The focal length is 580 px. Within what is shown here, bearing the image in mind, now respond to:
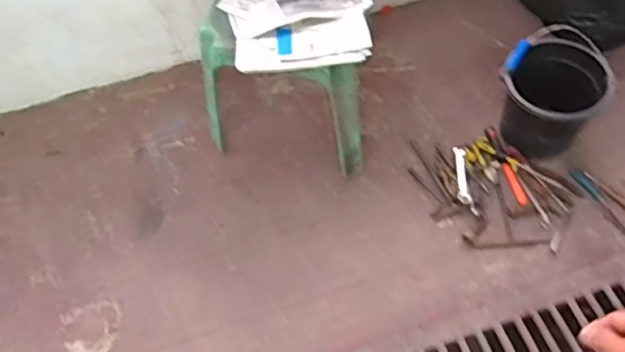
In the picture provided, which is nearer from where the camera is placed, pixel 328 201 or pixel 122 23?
pixel 328 201

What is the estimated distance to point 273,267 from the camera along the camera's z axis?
1.492m

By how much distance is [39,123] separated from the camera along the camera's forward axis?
5.933ft

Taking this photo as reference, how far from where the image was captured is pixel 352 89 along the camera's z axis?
139.6 cm

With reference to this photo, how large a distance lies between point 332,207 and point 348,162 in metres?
0.129

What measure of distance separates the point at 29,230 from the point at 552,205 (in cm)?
142.3

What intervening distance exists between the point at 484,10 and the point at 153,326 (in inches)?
56.11

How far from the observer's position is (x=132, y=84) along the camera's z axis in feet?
6.190

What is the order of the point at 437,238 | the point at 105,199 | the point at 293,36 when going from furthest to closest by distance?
the point at 105,199 > the point at 437,238 > the point at 293,36

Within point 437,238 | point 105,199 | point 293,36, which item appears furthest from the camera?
point 105,199

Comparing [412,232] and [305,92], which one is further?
[305,92]

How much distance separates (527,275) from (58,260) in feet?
4.018

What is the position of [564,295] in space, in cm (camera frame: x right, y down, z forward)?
(61.7, 29.3, 141.7)

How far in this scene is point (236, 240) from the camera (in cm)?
155.6

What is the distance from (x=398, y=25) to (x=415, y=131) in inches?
16.31

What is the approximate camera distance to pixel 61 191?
5.478 ft

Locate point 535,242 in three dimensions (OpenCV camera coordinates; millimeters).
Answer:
(574, 170, 1491)

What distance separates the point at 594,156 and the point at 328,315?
84.5 centimetres

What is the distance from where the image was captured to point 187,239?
1.566 m

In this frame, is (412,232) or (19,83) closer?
(412,232)

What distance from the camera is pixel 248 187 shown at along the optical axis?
64.85 inches

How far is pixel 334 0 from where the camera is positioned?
1.423 meters

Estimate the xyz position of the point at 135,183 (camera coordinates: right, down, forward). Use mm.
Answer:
(-512, 22, 1679)
